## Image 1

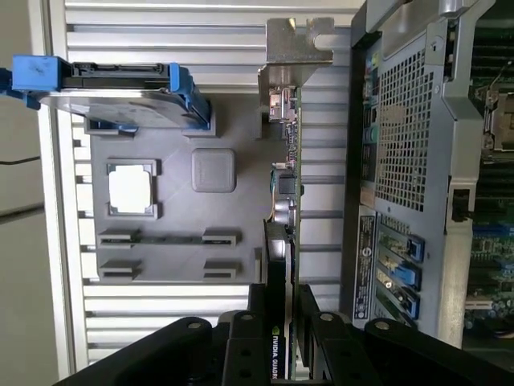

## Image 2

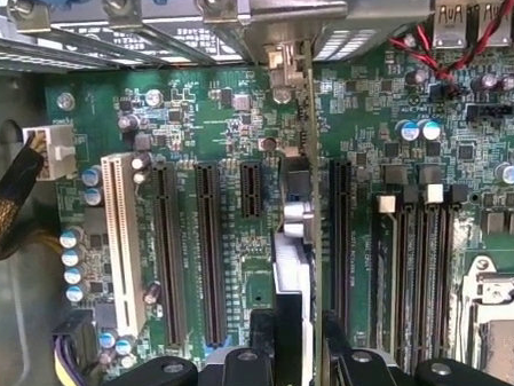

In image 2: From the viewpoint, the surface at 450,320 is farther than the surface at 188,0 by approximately 12.4 cm.
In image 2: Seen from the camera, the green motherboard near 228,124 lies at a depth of 20.4 cm.
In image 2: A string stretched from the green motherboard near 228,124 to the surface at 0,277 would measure 11.5 cm.
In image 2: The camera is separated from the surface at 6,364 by 19.1 cm.
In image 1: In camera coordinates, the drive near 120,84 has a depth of 18.8 cm.
